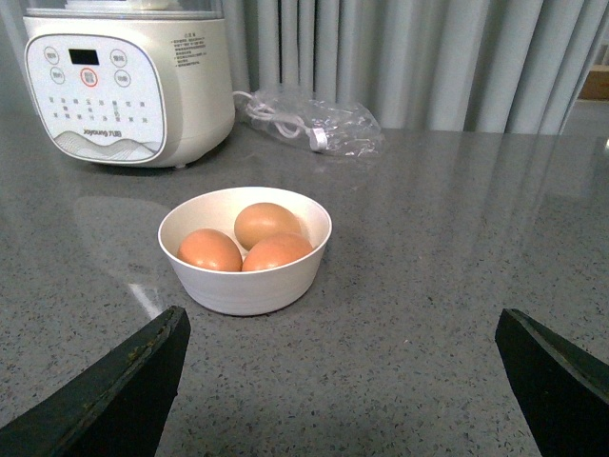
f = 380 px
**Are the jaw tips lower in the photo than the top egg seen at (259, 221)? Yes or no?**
yes

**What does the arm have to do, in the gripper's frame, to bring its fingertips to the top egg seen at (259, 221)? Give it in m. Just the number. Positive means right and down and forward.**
[-0.043, 0.064, 0.173]

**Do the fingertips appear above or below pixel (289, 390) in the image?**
above

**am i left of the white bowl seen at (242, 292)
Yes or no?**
no

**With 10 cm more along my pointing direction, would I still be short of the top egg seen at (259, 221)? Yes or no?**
yes

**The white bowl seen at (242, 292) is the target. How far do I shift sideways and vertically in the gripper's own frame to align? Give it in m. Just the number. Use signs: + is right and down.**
[-0.046, 0.075]

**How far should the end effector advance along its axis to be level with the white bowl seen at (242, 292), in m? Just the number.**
0.103

